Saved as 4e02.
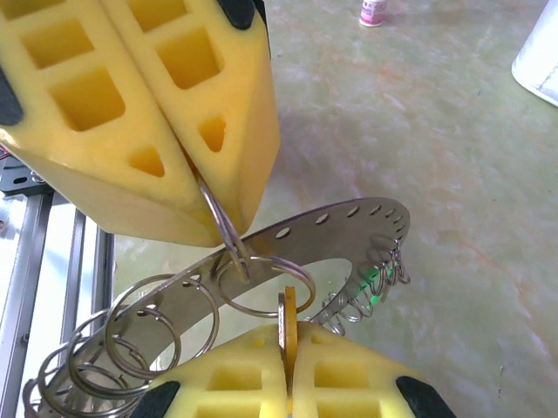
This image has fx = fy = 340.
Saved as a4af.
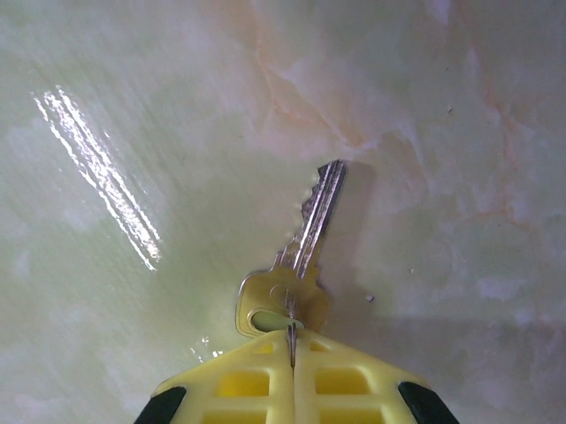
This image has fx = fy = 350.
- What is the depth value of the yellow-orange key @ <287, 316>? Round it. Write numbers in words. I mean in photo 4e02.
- eight centimetres
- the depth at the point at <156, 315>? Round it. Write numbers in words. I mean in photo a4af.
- nine centimetres
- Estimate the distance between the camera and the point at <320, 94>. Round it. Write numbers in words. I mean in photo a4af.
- eight centimetres
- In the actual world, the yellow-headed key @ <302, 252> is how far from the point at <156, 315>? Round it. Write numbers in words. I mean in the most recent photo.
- four centimetres
